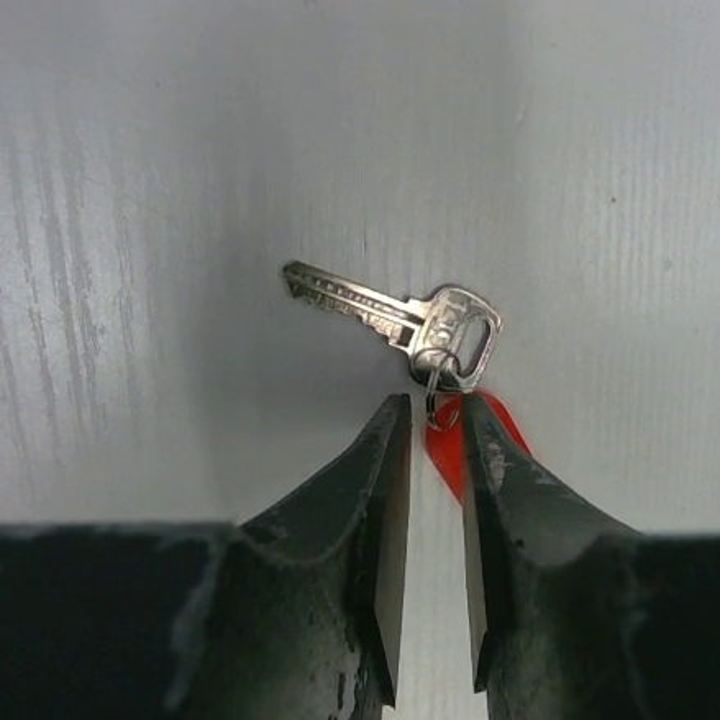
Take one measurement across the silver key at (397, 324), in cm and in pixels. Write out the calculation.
Physical size ≈ 4.5 cm
Endpoints: (309, 302), (492, 348)
Apparent size = √((492 − 309)² + (348 − 302)²) = 189 px
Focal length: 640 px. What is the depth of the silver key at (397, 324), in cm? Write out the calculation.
Depth = focal length × physical size ÷ apparent size = 640 × 4.5 ÷ 189 = 15.2 cm
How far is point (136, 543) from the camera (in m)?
0.034
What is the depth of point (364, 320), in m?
0.142
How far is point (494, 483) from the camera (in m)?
0.092
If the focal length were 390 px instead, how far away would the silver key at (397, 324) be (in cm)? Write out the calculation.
Depth = focal length × physical size ÷ apparent size = 390 × 4.5 ÷ 189 = 9.3 cm
